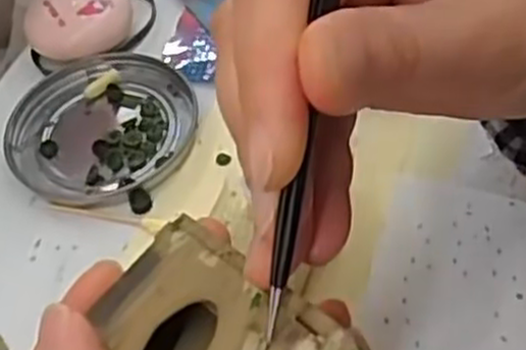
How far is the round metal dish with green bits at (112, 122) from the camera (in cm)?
34.3
